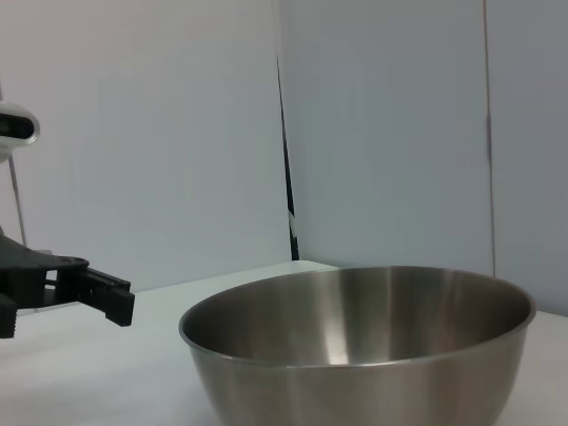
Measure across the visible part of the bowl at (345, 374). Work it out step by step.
True span: about 19.8 cm
Edge pixels: (202, 381), (517, 370)
Span in the image = sqrt((517 - 202)^2 + (381 - 370)^2) = 315 px
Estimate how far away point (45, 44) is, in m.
0.861
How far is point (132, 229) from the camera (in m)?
0.961
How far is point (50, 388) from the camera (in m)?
0.634
